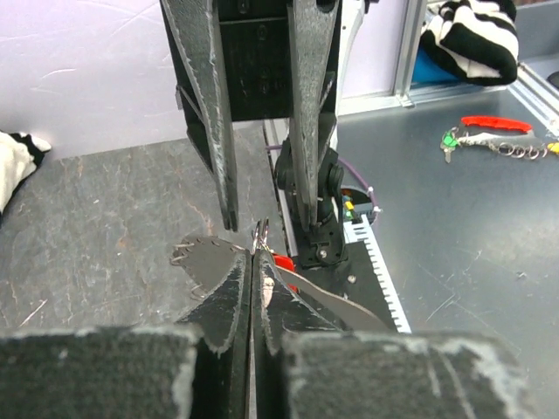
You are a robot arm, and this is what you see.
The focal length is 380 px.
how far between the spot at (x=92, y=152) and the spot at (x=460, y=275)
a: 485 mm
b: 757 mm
b

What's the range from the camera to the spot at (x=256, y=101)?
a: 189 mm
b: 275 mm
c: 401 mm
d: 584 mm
a

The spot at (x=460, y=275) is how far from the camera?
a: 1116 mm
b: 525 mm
b

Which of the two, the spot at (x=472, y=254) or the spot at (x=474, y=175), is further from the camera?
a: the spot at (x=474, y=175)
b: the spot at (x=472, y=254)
a

